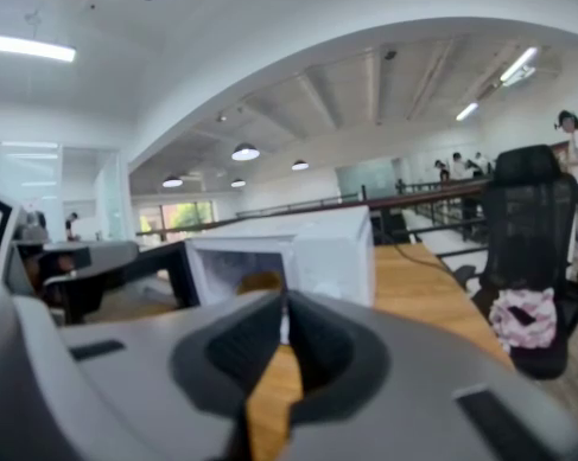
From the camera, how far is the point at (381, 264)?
68.4 cm.

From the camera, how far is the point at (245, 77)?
112.7 cm.

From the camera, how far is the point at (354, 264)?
21.9 cm.

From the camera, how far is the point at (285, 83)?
305.6 cm.

